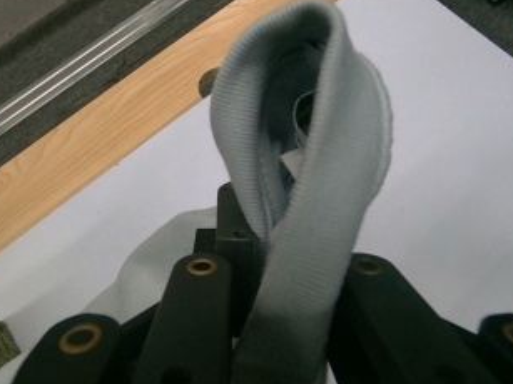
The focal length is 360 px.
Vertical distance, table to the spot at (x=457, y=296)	0 cm.
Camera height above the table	35 cm.
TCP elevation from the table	24 cm.
